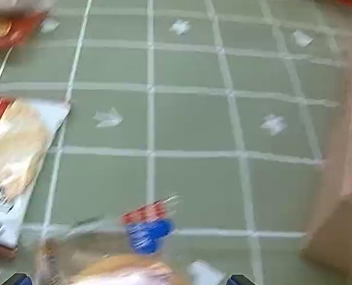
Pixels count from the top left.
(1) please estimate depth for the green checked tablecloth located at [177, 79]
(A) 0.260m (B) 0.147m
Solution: (A) 0.260m
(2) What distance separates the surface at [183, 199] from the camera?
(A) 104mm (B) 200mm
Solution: (B) 200mm
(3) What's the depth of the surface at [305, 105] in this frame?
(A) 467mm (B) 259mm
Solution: (B) 259mm
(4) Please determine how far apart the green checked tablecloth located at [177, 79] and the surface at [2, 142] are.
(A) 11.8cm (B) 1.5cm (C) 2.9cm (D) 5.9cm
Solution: (A) 11.8cm
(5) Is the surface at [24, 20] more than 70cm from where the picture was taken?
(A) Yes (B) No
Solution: (B) No
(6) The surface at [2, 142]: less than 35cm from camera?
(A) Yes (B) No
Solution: (A) Yes
